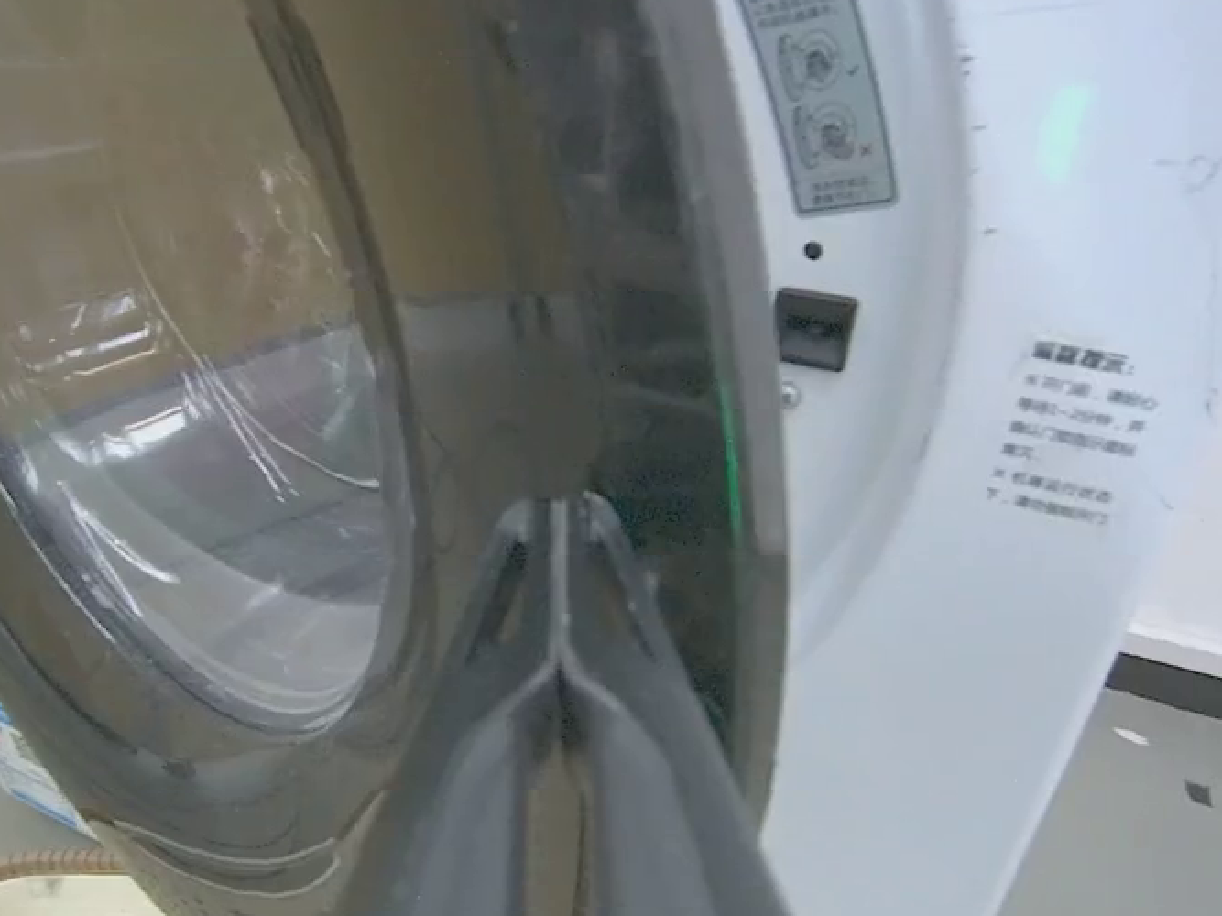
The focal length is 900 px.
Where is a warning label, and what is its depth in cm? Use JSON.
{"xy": [799, 43], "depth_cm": 22.4}
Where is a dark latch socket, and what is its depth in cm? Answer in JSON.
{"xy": [818, 330], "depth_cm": 25.7}
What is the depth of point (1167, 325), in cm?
20.4
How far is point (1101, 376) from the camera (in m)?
0.215
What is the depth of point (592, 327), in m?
0.097
